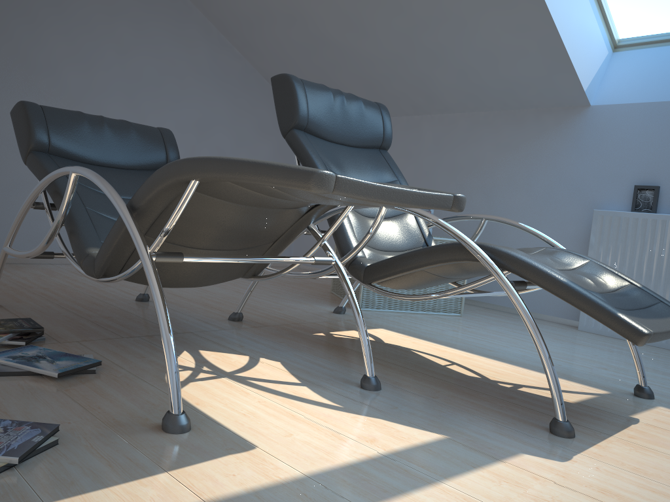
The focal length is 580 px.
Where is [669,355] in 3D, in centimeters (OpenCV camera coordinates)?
(188, 59, 327)

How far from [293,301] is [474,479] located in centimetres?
251

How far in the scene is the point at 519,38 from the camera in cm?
367

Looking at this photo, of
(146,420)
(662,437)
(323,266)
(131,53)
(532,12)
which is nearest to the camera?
(146,420)

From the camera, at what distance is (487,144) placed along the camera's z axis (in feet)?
14.7

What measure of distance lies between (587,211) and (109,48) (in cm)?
372

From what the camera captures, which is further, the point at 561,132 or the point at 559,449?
the point at 561,132

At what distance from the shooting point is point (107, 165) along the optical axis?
2.71 m

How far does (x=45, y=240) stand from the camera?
2181 millimetres

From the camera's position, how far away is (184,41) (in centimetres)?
491

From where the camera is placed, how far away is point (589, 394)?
2.26 metres

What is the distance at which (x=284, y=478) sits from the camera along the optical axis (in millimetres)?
1290

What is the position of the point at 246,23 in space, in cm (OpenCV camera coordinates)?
(-73, -190, 483)

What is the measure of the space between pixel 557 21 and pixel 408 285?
6.70 feet

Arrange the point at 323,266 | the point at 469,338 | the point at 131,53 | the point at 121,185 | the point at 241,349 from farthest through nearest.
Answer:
the point at 323,266 > the point at 131,53 > the point at 469,338 > the point at 121,185 > the point at 241,349

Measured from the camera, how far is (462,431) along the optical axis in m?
1.71

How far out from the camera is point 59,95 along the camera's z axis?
14.0 ft

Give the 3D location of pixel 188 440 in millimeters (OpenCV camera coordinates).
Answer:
(-364, 471, 1438)

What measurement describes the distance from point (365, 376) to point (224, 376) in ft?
1.60

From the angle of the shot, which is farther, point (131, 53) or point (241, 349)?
point (131, 53)

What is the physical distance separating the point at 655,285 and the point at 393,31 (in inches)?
95.0

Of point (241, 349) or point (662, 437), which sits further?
point (241, 349)

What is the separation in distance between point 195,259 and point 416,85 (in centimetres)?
330
